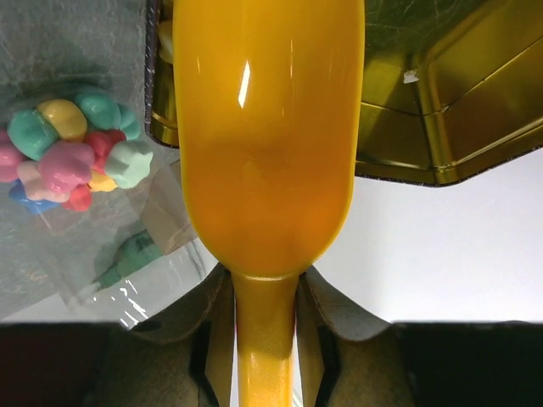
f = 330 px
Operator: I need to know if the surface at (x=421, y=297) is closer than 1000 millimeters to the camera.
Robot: yes
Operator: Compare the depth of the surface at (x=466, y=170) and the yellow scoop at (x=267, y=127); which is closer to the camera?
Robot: the yellow scoop at (x=267, y=127)
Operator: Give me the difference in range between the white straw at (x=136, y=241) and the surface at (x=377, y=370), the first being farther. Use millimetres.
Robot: not in frame
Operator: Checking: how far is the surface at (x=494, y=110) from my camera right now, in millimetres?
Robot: ~175 millimeters
